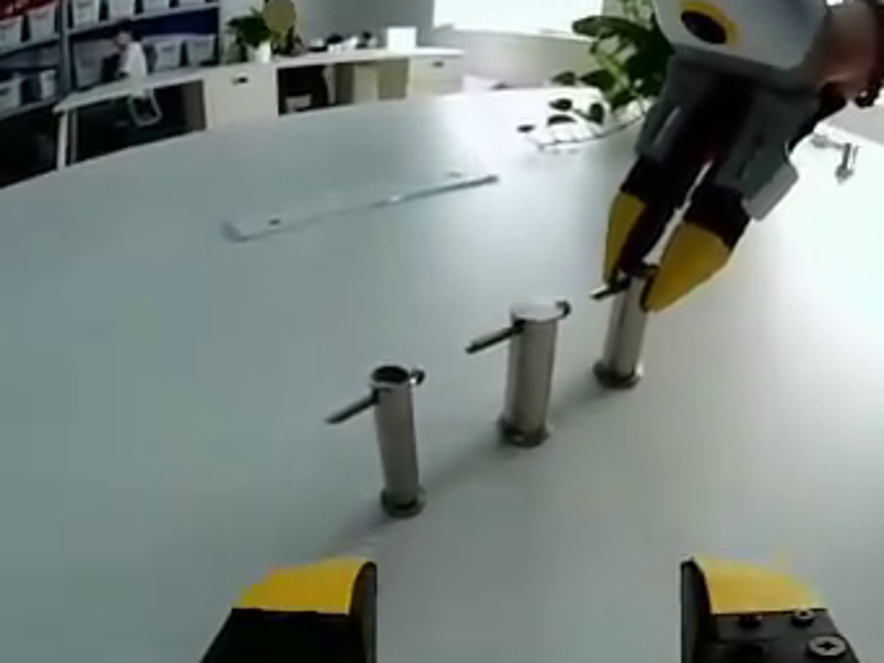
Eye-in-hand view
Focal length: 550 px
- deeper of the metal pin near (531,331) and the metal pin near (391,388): metal pin near (531,331)
